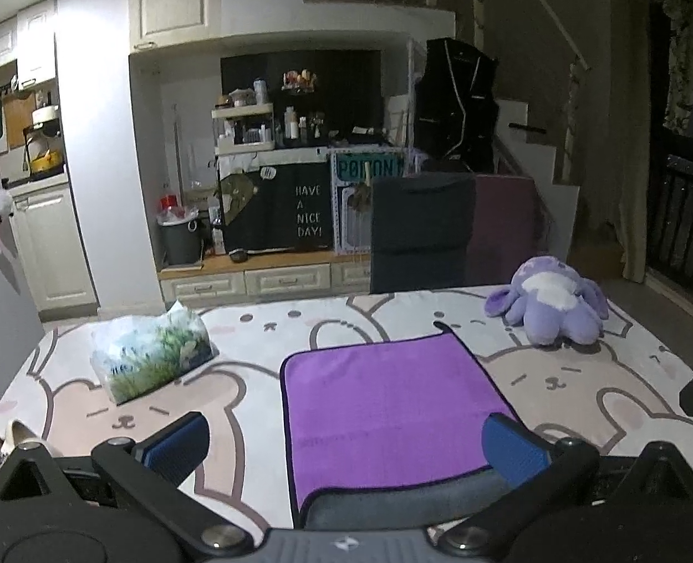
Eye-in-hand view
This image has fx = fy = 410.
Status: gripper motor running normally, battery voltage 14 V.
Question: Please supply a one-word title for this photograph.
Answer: Housework

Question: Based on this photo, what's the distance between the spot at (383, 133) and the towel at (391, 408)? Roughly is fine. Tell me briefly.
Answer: That's roughly 88 inches.

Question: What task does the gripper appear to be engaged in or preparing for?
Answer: Possibly folding or handling a cloth

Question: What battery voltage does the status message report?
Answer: 14 V

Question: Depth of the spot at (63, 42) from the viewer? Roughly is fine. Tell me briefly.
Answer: The depth is 61 inches.

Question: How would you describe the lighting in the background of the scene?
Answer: Rather dim indoor lighting

